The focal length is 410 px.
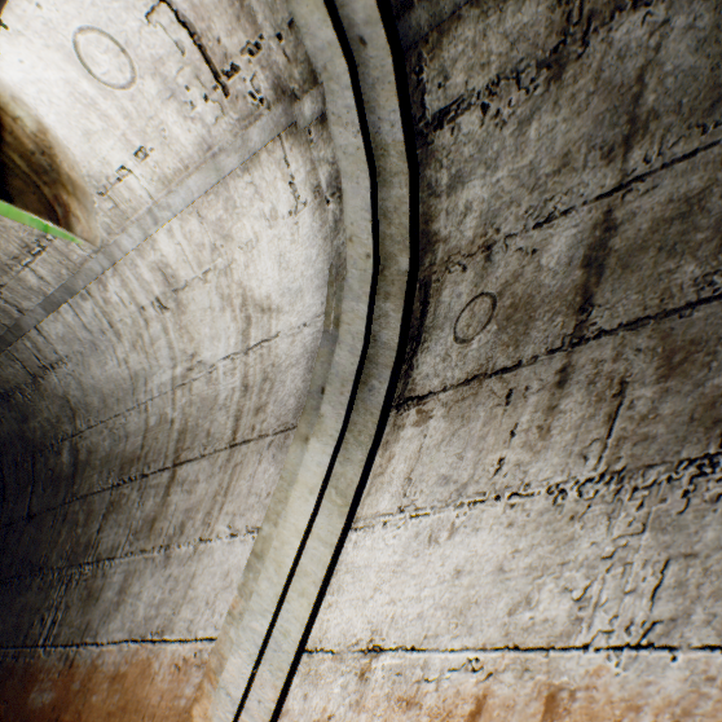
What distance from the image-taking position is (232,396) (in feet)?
4.56

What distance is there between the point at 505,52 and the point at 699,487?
0.87m

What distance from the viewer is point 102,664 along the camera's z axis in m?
1.50

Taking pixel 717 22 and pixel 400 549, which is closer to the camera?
pixel 717 22

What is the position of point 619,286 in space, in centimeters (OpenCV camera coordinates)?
(52, -15, 82)

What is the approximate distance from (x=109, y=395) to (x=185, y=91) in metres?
1.22

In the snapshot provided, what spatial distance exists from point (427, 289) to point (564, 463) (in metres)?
0.50

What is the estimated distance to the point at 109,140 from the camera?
1018mm

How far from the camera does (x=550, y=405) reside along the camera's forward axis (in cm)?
87

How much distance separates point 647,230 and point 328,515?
0.97 m

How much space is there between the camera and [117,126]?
0.99 m

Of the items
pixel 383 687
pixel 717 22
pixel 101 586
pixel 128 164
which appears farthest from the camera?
pixel 101 586

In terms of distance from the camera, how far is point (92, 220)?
712 mm

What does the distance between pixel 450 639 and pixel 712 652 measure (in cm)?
45

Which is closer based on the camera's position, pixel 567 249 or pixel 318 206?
pixel 567 249

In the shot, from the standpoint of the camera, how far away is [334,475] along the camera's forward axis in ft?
3.58

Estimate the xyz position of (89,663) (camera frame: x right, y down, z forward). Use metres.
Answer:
(-0.99, 1.10, 1.55)

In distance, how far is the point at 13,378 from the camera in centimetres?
180

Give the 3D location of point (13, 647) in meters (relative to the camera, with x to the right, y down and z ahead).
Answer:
(-1.53, 1.26, 1.88)

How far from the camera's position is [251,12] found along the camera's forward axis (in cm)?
81

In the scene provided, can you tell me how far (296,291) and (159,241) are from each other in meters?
0.43

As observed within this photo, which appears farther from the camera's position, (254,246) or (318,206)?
(254,246)

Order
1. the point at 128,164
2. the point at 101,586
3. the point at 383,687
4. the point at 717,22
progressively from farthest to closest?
the point at 101,586 → the point at 128,164 → the point at 383,687 → the point at 717,22
